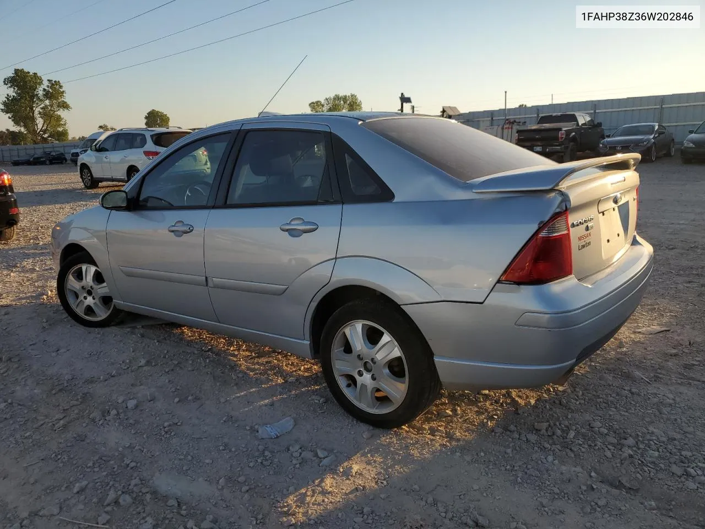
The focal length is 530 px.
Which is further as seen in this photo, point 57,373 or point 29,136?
point 29,136

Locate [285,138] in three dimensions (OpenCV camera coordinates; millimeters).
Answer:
(-417, -778, 3309)

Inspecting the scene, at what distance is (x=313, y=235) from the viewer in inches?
115

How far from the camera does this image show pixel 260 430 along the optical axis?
118 inches

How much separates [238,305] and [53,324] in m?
2.31

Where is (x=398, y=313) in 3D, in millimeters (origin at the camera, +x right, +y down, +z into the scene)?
(233, 247, 2707)

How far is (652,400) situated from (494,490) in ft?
4.34

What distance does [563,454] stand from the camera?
105 inches

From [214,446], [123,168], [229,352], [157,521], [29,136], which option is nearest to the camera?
[157,521]

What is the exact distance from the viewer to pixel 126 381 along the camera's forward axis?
3629 mm

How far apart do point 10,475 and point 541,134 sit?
18.6m

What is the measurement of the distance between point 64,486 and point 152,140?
13.9 metres

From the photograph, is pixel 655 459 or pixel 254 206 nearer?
pixel 655 459

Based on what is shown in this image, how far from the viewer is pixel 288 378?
11.8 feet

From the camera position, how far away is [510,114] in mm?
32469

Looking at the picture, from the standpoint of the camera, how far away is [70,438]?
296cm

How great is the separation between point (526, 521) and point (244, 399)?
180 centimetres

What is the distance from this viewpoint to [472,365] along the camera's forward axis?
2533 millimetres

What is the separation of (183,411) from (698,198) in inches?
459

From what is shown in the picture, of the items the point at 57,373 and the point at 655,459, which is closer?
the point at 655,459

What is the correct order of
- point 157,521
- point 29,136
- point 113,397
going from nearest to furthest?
point 157,521, point 113,397, point 29,136

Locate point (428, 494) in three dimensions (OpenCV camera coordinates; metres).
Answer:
(0.35, 1.04, 2.43)

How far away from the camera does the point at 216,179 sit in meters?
3.53
